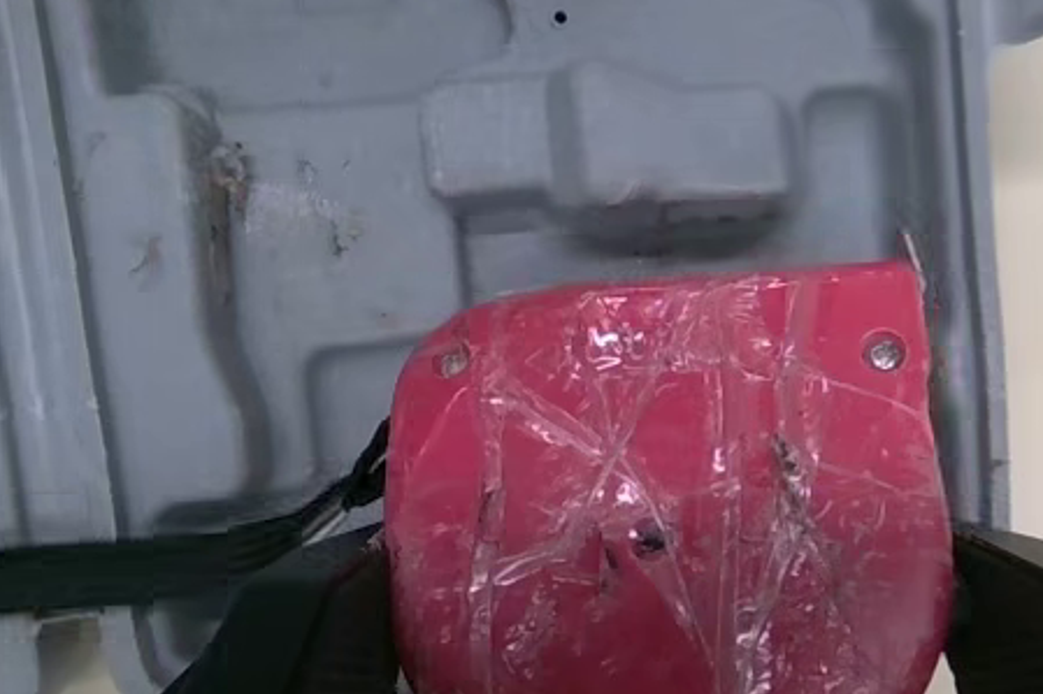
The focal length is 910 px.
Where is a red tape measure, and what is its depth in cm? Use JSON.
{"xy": [656, 576], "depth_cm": 8.7}
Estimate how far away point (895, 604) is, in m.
0.087
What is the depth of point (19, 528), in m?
0.112
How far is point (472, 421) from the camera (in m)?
0.093
